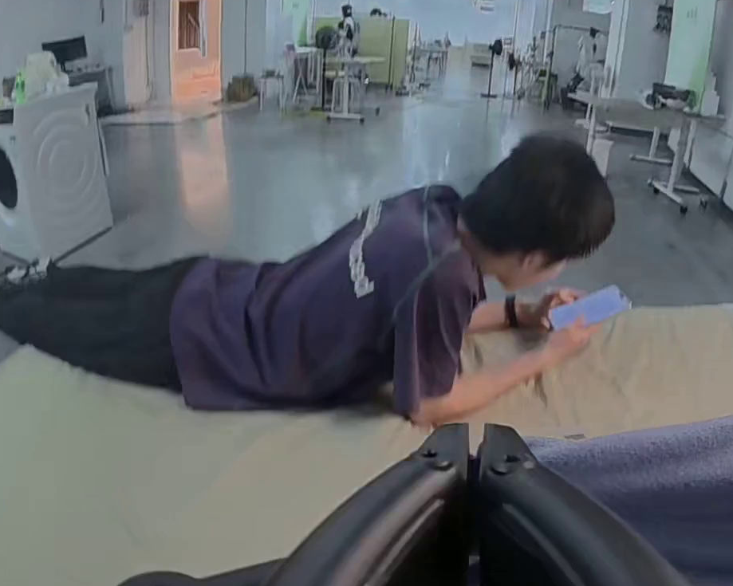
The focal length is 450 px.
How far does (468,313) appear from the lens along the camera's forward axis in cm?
60.3

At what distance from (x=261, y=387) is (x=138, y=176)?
3448mm

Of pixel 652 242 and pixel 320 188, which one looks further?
pixel 320 188

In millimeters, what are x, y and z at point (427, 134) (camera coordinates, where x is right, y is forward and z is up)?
(596, 4522, 1660)

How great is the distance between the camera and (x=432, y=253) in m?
0.578

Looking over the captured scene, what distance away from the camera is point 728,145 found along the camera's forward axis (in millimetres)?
2608

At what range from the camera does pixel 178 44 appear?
253.75 inches

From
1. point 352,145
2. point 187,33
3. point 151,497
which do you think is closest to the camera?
point 151,497

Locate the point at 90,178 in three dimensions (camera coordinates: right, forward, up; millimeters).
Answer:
(-1584, 2245, 564)

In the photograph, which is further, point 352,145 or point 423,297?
point 352,145

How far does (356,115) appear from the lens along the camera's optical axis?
5.151 meters

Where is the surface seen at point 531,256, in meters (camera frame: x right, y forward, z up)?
(0.237, 0.621, 0.051)

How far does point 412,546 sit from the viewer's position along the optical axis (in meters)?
0.071

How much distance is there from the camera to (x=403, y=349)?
610mm

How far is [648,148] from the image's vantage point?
4.094 meters

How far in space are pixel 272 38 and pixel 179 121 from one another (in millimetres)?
1989

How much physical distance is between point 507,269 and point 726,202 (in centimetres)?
330.7

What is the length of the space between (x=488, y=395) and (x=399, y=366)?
0.616ft

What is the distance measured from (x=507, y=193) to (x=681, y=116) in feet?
9.507

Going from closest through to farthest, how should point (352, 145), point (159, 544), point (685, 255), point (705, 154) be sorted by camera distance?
point (159, 544), point (685, 255), point (705, 154), point (352, 145)

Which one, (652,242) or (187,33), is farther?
(187,33)

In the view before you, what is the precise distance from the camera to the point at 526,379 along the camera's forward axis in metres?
0.733

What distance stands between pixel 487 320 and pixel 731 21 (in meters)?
3.753
